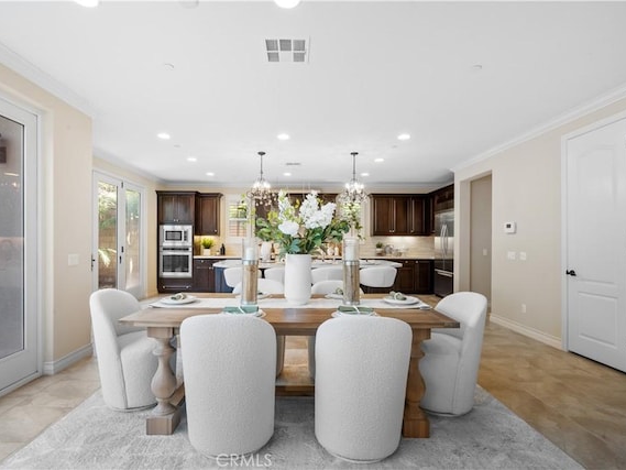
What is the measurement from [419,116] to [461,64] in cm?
115

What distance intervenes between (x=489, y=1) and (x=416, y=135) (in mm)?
2635

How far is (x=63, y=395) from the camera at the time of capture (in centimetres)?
259

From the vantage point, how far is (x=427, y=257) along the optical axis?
8.45 m

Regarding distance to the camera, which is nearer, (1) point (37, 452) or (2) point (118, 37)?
(1) point (37, 452)

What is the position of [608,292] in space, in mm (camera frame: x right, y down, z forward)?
(2867, 556, 3476)

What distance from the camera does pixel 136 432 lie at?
2.09 meters

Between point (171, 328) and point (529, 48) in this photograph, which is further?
point (529, 48)

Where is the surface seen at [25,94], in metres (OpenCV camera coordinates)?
(-2.39, -1.17, 2.74)

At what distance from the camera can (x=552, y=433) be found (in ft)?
7.45

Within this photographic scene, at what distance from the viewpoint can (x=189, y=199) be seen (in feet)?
25.4

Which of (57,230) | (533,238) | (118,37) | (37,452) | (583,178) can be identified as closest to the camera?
(37,452)

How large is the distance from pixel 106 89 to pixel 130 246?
4252 mm

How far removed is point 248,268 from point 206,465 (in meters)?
1.13

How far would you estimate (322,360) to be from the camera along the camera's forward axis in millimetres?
1831

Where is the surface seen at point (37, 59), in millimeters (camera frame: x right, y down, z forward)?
(-2182, -1386, 2617)

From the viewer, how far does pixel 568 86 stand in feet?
10.7

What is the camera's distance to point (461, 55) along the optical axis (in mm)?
2653

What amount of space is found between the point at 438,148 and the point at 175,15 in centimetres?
419

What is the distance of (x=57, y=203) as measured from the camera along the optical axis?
10.1ft

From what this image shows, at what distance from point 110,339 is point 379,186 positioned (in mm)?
7142

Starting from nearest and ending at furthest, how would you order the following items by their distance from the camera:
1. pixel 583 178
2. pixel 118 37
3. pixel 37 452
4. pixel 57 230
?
pixel 37 452 → pixel 118 37 → pixel 57 230 → pixel 583 178

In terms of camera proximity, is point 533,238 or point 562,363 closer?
point 562,363
